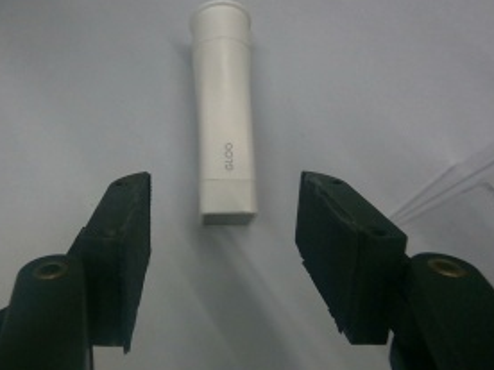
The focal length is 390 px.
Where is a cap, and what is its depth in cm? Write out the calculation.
Location: (228, 197)
Edge pixels: (201, 201), (256, 201)
Span in the image = 256 - 201 = 55 px
Real span ≈ 1.8 cm
Depth = focal length × real span / span in the image = 390 × 1.8 / 55 = 12.8 cm
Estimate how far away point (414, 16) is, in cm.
18.3
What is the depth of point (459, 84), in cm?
16.8
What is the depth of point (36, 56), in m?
0.18
